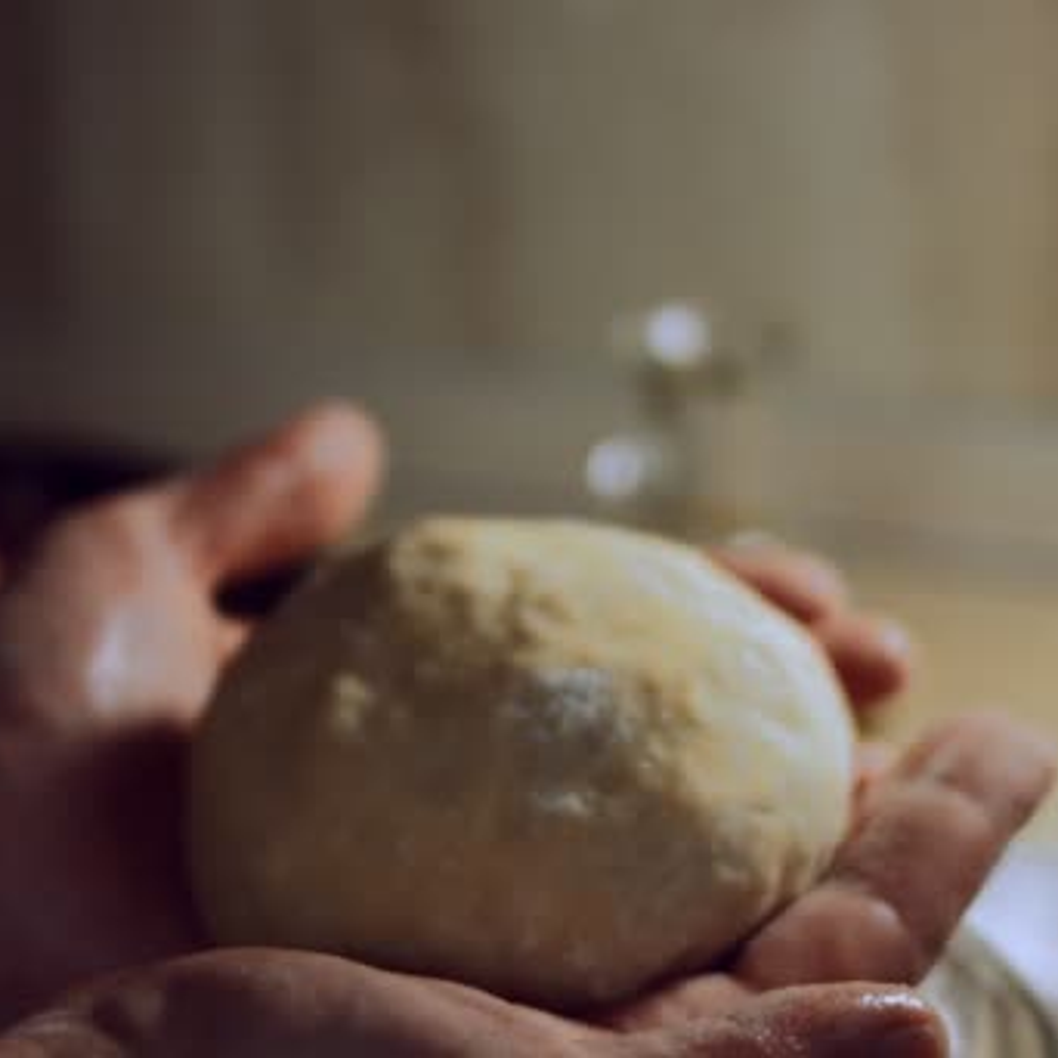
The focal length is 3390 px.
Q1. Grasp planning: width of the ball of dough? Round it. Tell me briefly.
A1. Best guess: 11 cm.

